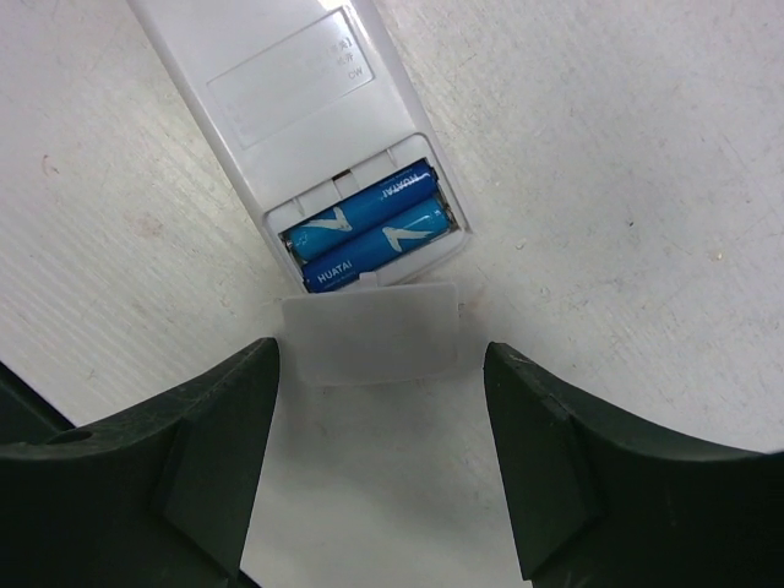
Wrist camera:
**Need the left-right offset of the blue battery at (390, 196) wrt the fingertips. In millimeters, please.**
right 3 mm

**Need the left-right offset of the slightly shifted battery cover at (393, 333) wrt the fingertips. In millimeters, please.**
right 4 mm

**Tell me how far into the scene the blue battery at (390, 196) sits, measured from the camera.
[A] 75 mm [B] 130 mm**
[B] 130 mm

